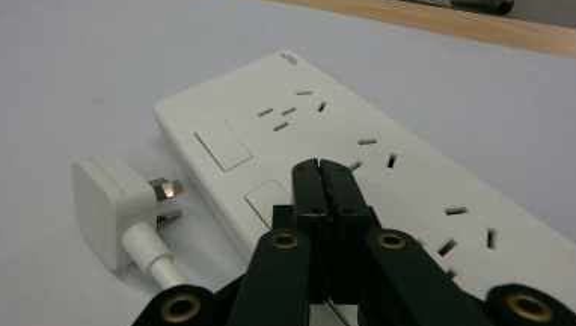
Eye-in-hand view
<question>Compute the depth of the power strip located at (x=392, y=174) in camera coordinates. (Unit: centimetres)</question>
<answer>About 12.6 cm.</answer>
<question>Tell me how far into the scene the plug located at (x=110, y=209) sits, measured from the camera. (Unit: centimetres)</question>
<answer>About 11.0 cm.</answer>
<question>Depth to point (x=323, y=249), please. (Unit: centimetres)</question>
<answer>About 7.6 cm.</answer>
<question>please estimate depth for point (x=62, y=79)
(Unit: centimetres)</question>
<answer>About 22.9 cm.</answer>
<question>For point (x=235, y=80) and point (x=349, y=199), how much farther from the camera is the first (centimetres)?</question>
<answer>About 9.4 cm.</answer>
